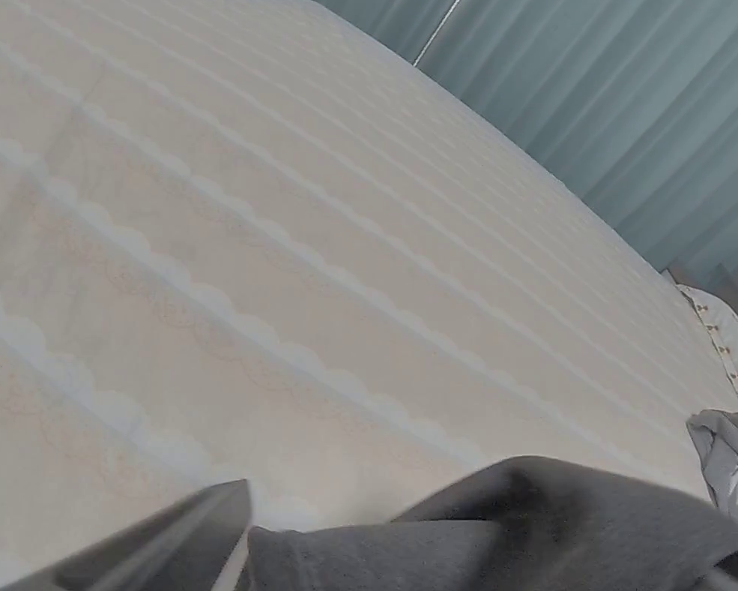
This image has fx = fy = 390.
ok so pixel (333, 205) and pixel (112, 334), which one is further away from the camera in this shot pixel (333, 205)
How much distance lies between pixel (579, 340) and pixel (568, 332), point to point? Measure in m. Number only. 0.021
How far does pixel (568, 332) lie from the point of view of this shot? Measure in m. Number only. 0.396
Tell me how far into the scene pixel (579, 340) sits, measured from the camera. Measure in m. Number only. 0.400
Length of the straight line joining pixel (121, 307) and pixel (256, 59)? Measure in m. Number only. 0.421
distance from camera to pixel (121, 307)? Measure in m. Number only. 0.171
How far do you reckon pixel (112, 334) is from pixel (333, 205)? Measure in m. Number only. 0.201
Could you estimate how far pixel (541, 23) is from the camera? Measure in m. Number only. 1.030
